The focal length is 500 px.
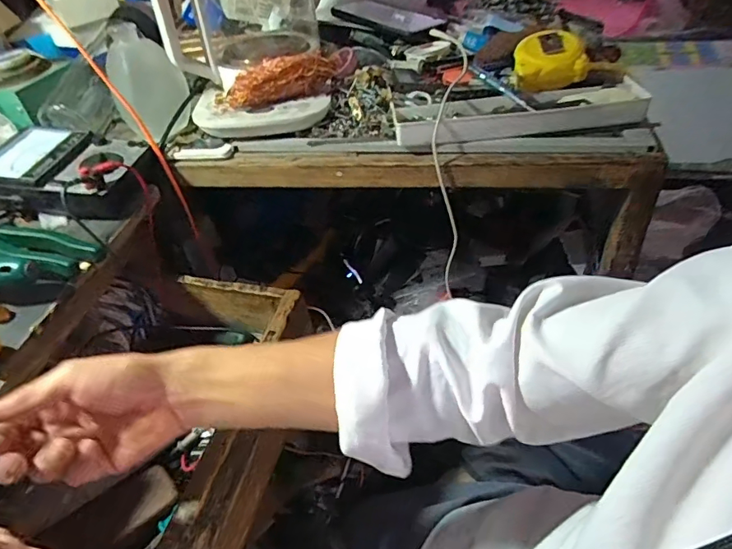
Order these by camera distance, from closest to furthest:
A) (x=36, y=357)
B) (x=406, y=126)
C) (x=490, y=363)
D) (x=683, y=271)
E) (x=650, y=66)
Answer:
(x=683, y=271) < (x=490, y=363) < (x=36, y=357) < (x=406, y=126) < (x=650, y=66)

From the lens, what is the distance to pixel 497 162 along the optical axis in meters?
0.54

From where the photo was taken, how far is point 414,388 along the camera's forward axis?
368 millimetres

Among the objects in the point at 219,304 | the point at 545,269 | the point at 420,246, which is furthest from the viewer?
the point at 420,246

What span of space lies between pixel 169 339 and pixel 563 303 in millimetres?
482

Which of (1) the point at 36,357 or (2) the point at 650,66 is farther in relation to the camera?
(2) the point at 650,66

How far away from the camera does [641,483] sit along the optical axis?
27.7cm

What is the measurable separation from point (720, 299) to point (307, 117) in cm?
46.1

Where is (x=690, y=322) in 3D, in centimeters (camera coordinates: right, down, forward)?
(17.5, 2.6, 26.9)

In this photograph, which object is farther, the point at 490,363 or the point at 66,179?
the point at 66,179

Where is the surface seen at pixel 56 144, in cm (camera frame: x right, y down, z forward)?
(-35.7, -15.0, 57.4)

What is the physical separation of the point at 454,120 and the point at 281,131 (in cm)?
20.3

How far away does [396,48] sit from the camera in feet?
2.16

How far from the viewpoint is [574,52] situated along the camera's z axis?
553mm

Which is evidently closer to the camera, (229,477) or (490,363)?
(490,363)

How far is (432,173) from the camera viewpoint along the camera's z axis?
1.818ft

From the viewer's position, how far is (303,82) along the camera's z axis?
0.59 m

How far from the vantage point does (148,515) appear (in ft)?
1.54

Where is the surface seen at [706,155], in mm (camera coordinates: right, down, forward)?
(1086, -379, 1592)

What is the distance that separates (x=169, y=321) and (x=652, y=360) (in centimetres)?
54.2

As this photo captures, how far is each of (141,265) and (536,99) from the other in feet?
1.61

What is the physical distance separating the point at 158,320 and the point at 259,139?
0.851 ft

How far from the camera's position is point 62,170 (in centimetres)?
54.4
